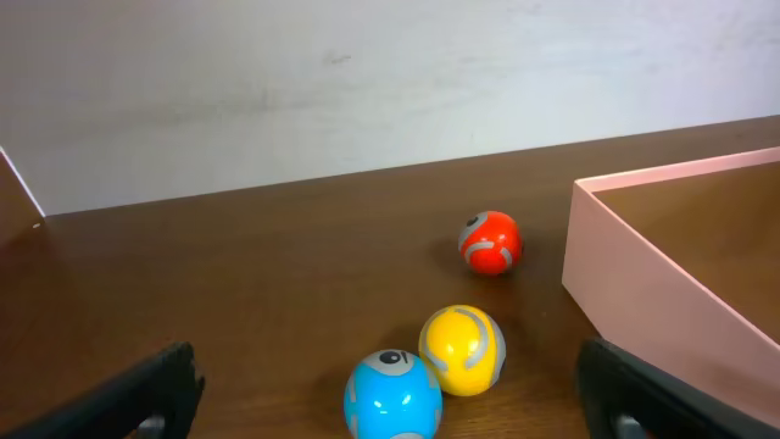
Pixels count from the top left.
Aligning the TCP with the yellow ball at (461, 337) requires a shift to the right.
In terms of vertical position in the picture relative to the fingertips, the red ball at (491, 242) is further up.
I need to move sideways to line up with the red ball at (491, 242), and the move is 3.5 inches to the right.
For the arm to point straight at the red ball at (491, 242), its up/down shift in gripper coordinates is 3.9 inches down.
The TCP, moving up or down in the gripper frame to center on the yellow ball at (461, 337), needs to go 4.1 inches down.
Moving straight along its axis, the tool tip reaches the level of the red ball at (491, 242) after 9.2 inches.
